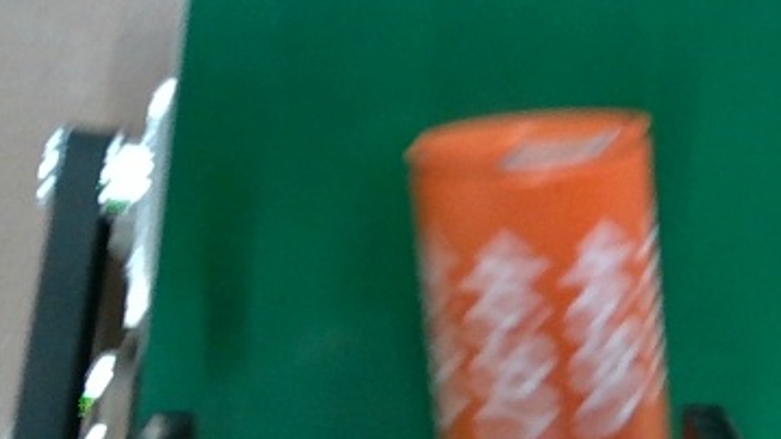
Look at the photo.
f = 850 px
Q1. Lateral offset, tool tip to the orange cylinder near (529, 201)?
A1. right: 1.6 cm

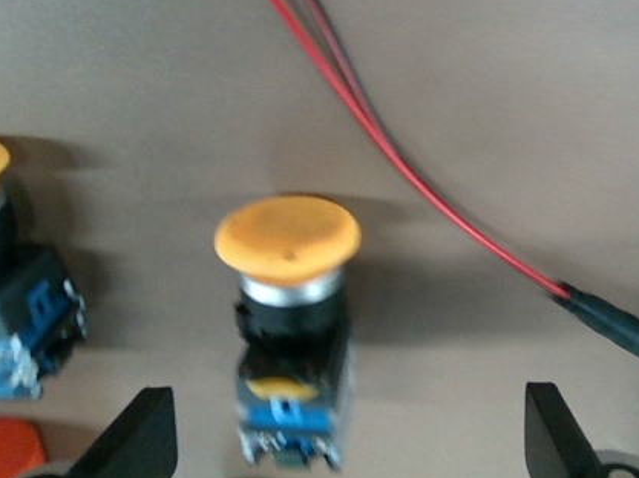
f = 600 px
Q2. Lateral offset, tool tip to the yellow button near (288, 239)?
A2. left: 1.7 cm

